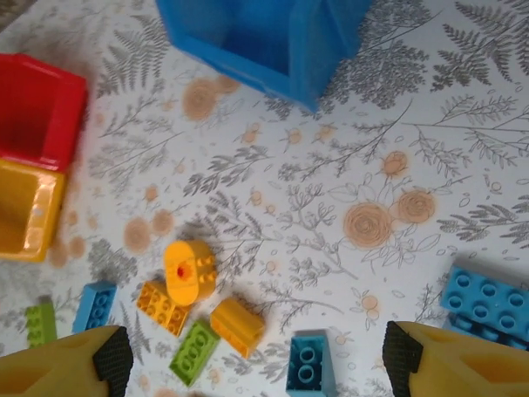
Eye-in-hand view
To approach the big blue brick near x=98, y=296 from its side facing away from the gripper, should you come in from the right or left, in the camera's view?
left

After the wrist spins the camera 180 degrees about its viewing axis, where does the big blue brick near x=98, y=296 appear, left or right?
right

